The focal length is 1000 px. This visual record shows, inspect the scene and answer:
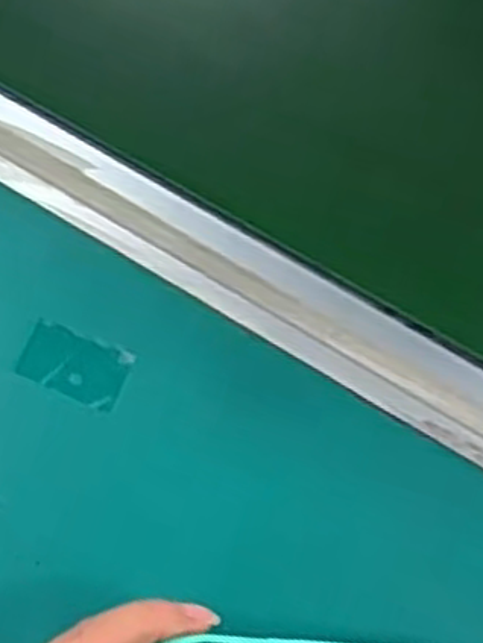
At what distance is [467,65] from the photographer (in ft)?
3.027

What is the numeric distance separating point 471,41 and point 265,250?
58.7 cm

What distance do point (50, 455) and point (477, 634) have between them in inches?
6.29

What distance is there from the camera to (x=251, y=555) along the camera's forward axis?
0.349 m

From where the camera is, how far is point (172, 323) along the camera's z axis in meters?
0.376

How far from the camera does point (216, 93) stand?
1.026m

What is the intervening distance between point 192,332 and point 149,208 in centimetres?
5.8

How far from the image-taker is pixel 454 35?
0.919m

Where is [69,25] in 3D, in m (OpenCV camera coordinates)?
(-0.173, -0.294, 1.001)

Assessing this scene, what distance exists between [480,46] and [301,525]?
66.3 centimetres

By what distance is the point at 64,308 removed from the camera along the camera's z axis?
374 millimetres

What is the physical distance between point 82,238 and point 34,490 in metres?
0.101

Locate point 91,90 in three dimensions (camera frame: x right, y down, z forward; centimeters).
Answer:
(-15.2, -23.2, 101.3)

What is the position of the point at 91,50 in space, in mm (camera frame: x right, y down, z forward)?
(-151, -269, 1006)

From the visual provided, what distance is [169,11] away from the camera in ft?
3.323

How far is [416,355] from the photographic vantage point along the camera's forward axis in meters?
0.395

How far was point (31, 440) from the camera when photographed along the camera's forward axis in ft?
1.155
